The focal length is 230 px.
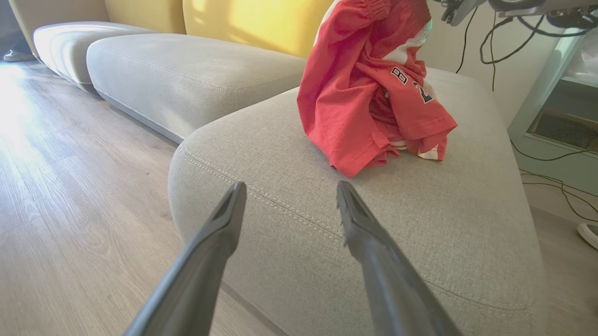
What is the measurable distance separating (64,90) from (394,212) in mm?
2086

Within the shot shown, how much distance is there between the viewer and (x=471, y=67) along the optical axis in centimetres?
107.0

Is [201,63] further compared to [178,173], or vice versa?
[201,63]

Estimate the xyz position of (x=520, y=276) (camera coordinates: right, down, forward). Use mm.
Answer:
(221, 114, 213)

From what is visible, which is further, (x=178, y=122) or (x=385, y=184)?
(x=178, y=122)

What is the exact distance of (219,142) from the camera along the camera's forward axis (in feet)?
1.176

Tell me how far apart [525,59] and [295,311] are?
53.39 inches

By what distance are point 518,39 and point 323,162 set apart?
48.66 inches

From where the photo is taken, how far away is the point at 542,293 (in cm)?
21.1

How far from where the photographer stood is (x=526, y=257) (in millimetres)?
227

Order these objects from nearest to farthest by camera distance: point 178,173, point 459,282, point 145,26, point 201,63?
point 459,282, point 178,173, point 201,63, point 145,26

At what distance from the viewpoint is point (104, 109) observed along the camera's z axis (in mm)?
1219

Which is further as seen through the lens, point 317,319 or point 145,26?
point 145,26

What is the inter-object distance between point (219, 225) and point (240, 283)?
1.062 ft

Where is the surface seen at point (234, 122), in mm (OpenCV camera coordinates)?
(-109, -67, 401)

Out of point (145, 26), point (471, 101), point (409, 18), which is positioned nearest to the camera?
point (409, 18)

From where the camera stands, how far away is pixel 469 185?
0.286 m

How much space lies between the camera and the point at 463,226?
24.1 centimetres

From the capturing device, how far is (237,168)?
31.7 cm

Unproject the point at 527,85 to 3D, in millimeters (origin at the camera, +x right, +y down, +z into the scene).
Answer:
(1027, -335, 963)

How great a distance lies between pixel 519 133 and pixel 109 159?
5.733 feet

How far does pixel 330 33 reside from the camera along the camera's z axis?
0.811 feet

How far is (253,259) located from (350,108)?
0.229 m
